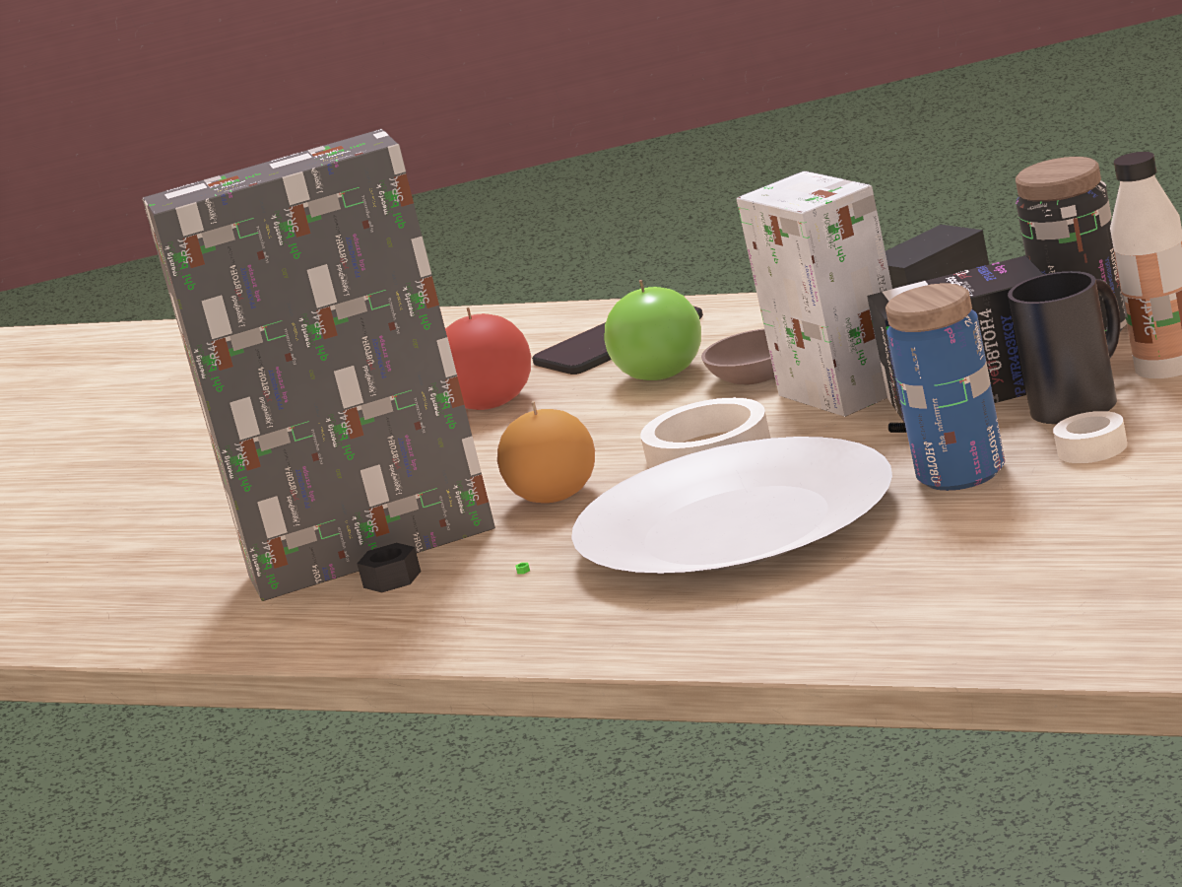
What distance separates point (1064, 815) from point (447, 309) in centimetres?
77.0

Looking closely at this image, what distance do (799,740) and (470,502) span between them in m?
1.046

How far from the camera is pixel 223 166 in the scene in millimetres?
5767

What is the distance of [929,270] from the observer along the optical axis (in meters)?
2.659

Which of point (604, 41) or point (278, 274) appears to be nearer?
point (278, 274)

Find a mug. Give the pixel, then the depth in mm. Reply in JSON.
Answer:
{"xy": [1065, 343], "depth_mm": 2374}

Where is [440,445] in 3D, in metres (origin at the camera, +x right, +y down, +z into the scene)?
(-0.112, 0.002, 2.426)

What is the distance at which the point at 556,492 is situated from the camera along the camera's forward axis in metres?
2.455

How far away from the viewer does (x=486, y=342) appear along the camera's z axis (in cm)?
267.7

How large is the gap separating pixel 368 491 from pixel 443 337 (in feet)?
0.422

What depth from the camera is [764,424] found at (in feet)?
8.161

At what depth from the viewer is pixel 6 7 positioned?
5.649 metres

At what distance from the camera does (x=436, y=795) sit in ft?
11.413

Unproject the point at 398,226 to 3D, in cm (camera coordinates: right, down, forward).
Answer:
(-14.0, -15.8, 237.0)

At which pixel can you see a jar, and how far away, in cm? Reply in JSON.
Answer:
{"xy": [944, 386], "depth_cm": 229.1}

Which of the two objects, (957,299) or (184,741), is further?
(184,741)

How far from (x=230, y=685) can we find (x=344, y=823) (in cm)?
117.4

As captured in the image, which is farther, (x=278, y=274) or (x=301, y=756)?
(x=301, y=756)

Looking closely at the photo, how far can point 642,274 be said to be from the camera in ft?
16.589
